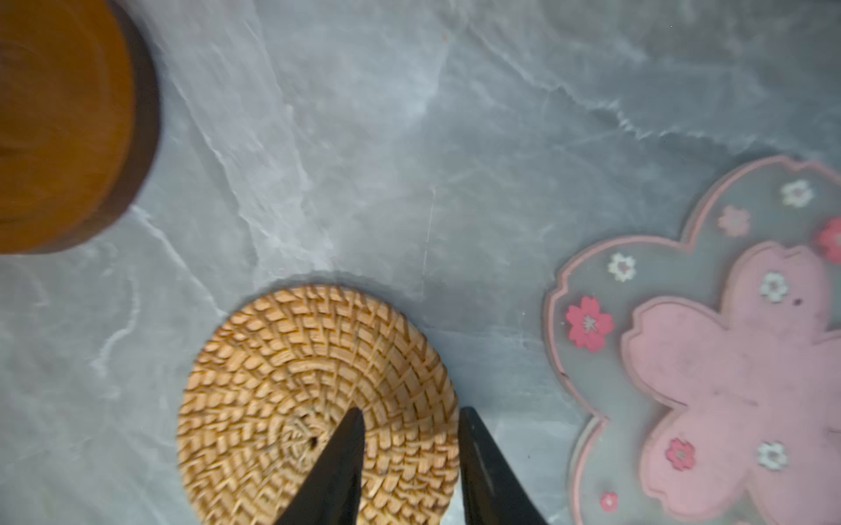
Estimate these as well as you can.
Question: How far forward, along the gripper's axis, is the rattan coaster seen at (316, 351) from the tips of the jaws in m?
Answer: 0.023 metres.

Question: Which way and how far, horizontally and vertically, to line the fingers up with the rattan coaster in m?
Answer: Left: 0.037 metres / up: 0.007 metres.

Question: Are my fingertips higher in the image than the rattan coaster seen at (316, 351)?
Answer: No.

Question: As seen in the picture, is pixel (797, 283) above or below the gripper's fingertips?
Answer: Above.

